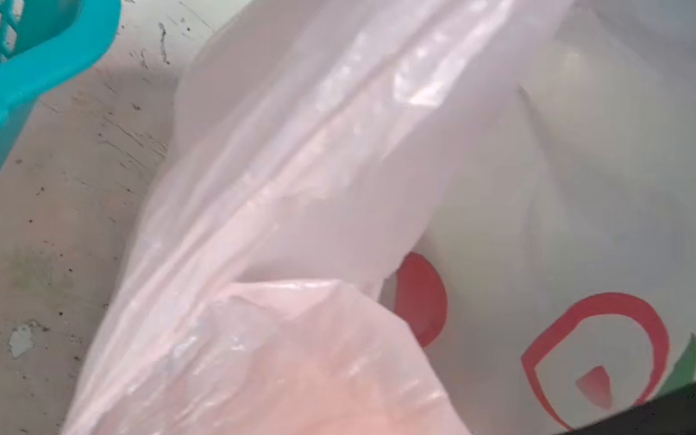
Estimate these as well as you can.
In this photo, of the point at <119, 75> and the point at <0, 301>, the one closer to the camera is the point at <0, 301>.
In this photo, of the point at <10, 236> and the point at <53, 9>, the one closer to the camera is the point at <53, 9>.
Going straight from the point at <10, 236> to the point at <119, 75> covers 111 mm.
